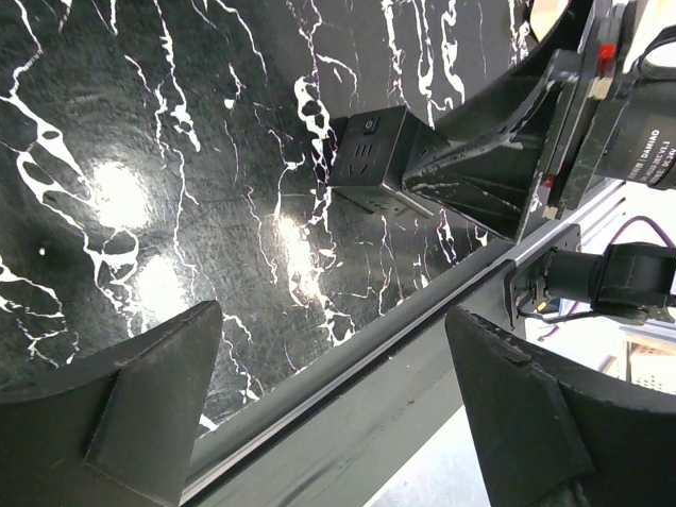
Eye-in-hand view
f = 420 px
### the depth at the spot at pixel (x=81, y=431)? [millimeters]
Roughly 68mm.

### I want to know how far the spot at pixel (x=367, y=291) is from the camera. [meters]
Estimated at 0.351m.

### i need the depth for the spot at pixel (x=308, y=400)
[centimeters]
Roughly 32.8cm from the viewpoint.

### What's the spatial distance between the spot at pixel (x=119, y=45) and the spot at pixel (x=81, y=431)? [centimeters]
approx 21.3cm

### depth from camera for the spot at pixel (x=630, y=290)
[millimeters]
Approximately 433mm.

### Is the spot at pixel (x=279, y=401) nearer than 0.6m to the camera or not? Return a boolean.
True

